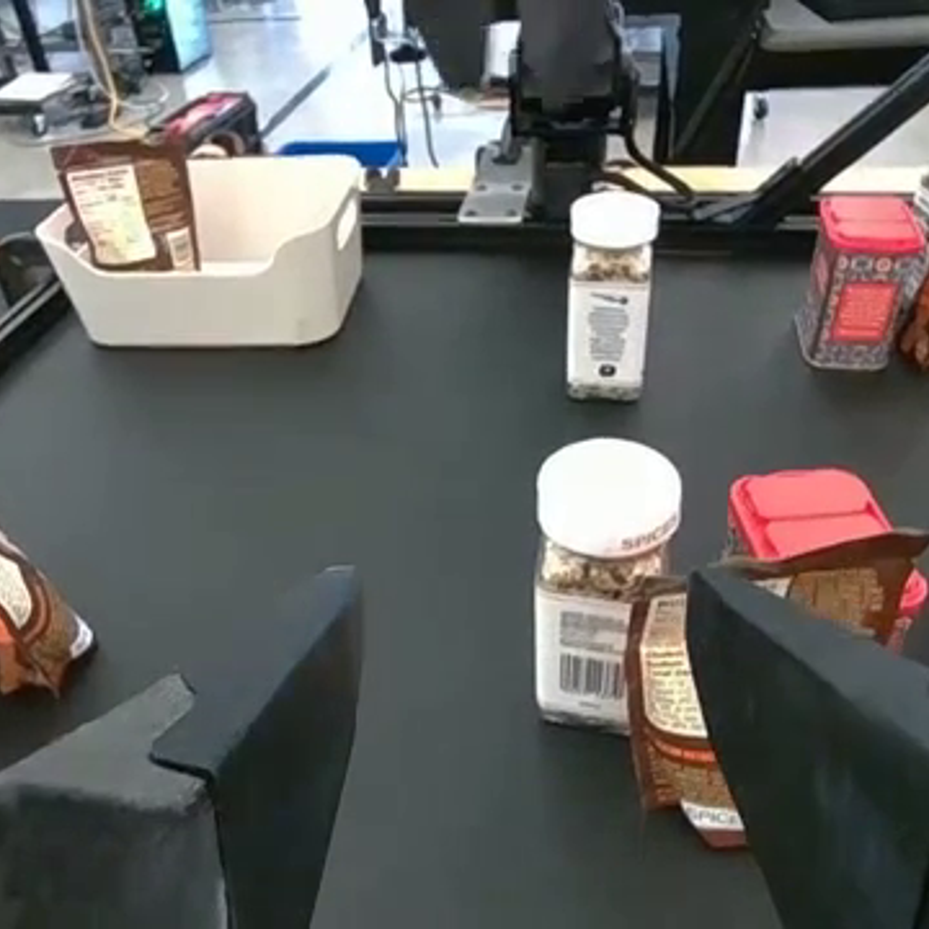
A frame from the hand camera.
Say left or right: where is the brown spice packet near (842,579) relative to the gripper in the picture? Right.
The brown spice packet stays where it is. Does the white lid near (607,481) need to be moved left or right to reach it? Right.
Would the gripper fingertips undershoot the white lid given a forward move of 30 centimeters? No.
